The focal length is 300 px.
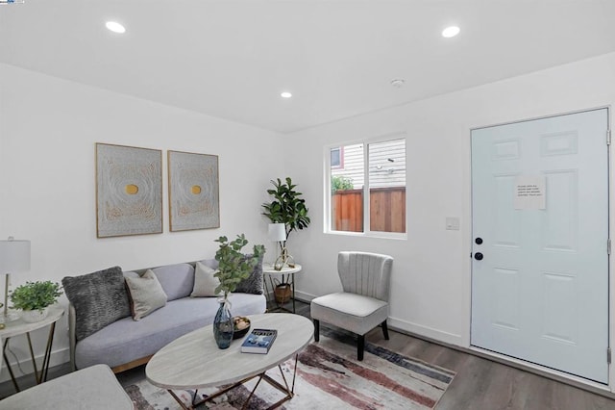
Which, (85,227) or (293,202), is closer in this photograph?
(85,227)

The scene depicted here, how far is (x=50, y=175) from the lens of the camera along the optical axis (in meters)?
2.55

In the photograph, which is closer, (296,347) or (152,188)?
(296,347)

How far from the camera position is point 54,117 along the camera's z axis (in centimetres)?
258

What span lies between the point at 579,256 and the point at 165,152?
3.94 m

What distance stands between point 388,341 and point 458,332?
673 millimetres

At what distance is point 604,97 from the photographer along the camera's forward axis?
219 cm

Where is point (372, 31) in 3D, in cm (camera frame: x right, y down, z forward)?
(42, -111, 190)

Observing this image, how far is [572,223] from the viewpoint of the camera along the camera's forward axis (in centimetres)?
232

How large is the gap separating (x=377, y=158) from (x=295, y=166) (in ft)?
4.28

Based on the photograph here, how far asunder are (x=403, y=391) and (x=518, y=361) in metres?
1.15

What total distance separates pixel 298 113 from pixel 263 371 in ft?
9.14

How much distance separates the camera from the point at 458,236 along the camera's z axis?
287cm

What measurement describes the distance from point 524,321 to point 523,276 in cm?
39

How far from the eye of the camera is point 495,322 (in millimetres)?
2686

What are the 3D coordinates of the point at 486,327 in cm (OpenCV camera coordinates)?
(165, 113, 273)

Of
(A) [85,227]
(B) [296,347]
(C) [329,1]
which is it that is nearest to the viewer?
(C) [329,1]

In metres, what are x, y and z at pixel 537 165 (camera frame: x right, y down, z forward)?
(1.91, -0.33, 2.46)

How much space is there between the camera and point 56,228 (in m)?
2.57

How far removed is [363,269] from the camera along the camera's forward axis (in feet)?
10.4

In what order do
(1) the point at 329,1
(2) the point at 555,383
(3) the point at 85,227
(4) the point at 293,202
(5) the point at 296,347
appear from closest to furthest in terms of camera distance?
(1) the point at 329,1 → (5) the point at 296,347 → (2) the point at 555,383 → (3) the point at 85,227 → (4) the point at 293,202

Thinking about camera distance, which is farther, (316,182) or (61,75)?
(316,182)

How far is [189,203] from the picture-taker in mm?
3475
